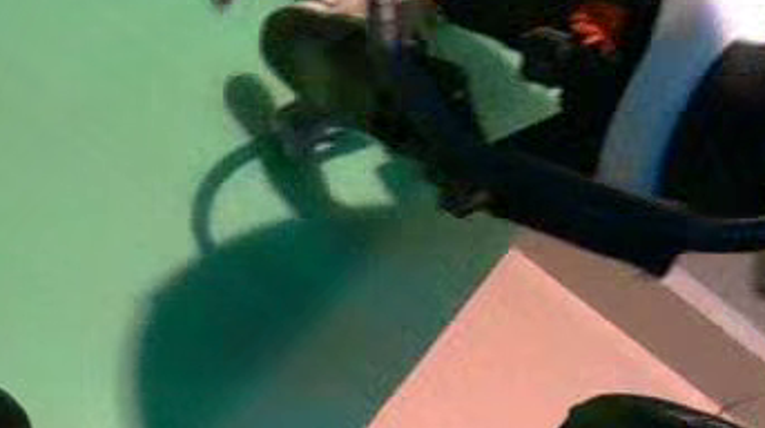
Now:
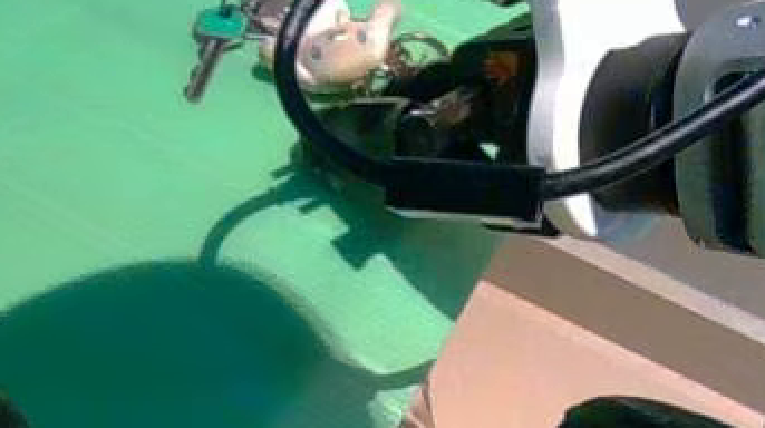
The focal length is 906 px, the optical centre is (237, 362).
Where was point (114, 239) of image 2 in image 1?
[105, 158]
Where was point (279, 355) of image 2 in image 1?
[264, 324]
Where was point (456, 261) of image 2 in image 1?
[473, 252]
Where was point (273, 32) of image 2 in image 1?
out of view
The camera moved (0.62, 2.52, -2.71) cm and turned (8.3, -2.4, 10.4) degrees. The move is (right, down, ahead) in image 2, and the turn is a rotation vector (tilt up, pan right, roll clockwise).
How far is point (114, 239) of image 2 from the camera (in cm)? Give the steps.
In image 1: (105, 158)
Lens distortion: small
With the camera's turn undone = (105, 158) rotated by (-8.3, 2.4, -10.4) degrees = (124, 315)
Parallax in y = 315 - 239 = 76 px
Pixels from centre = 315 - 362 = -47 px
Depth = (focal length * move down - pixels from centre * move ahead) / parallax = (906 * 2.52 - (-47) * (-2.71)) / 76 = (2283.12 - 127.37) / 76 = 2155.75 / 76 = 28.4 cm
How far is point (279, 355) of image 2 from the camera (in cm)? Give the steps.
In image 1: (264, 324)
Lens distortion: small
With the camera's turn undone = (264, 324) rotated by (-8.3, 2.4, -10.4) degrees = (307, 447)
Parallax in y = 447 - 355 = 92 px
Pixels from centre = 447 - 362 = 85 px
Depth = (focal length * move down - pixels from centre * move ahead) / parallax = (906 * 2.52 - 85 * (-2.71)) / 92 = (2283.12 - (-230.35)) / 92 = 2513.47 / 92 = 27.3 cm
